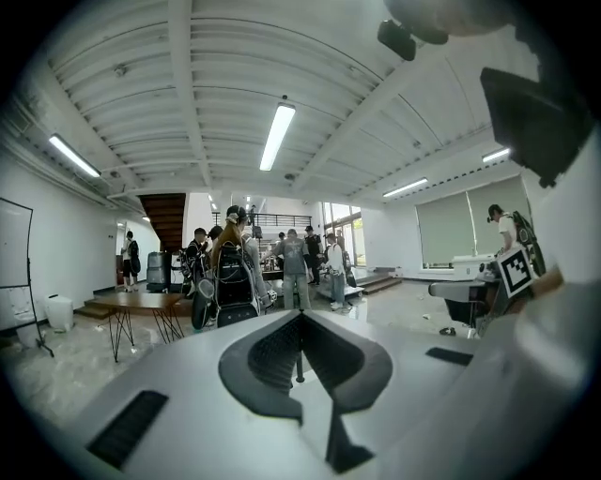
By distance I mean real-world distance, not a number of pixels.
Quick check: how far is pixel (238,158) from pixel (402,146)?
Answer: 2.92 m
What's the as-the-crow-flies distance from pixel (283,168) to pixel (413,206)?
Answer: 4.48 m
Pixel (196,176) or pixel (402,146), farther from camera?
Answer: Pixel (196,176)
Pixel (245,256) closer than 1.7 m to the lens?
Answer: Yes
Is pixel (178,187) or pixel (413,206) the nearer one?
Answer: Pixel (178,187)
I'd like to know which is nearer the camera: pixel (238,158) or pixel (283,168).
Answer: Pixel (238,158)
